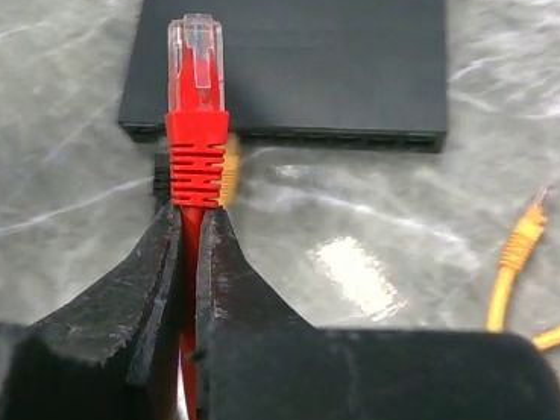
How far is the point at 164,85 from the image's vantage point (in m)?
0.294

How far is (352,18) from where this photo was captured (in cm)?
29.3

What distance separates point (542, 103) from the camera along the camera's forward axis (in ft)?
0.967

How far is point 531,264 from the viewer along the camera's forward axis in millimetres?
274

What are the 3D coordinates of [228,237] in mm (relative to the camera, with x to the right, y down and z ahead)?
(-11, 5, 121)

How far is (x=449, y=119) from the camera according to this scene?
29.8 cm

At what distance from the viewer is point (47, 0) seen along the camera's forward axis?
0.353 meters

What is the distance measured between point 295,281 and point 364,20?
131 mm

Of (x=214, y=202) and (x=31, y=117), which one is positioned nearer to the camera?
(x=214, y=202)

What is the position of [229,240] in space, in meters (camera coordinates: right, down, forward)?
(-0.010, 0.006, 0.120)

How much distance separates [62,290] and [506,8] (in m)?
0.268

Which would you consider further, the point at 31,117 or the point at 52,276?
the point at 31,117

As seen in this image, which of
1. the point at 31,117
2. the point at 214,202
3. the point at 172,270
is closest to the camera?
the point at 172,270

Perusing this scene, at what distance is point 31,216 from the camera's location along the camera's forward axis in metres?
0.310

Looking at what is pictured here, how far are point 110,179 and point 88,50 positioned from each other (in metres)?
0.085

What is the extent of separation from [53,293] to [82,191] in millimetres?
54

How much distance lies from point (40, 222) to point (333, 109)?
0.534ft

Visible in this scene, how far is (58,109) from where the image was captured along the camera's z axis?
32.7 centimetres

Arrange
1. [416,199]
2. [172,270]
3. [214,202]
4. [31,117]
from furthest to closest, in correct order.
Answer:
[31,117], [416,199], [214,202], [172,270]

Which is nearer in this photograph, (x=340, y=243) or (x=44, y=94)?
(x=340, y=243)

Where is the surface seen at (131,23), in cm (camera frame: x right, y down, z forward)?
(-8.8, -11.0, 33.9)

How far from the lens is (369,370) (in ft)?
0.115

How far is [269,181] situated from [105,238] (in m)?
0.088
